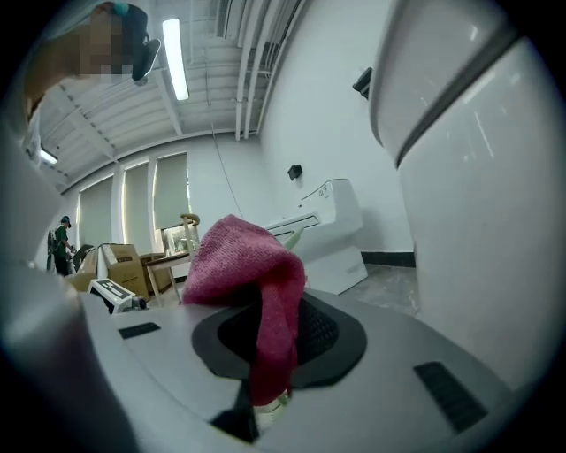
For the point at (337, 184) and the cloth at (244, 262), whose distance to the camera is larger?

The point at (337, 184)

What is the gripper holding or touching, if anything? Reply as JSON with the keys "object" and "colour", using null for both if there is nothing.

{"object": "cloth", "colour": "pink"}

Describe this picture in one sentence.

A fisheye view from a gripper shows a pink cloth in front of the camera, in a white-walled room with large white machine-like objects, cardboard boxes, tall windows and a person in the background.

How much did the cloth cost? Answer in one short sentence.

The photo doesn't show what the cloth cost.

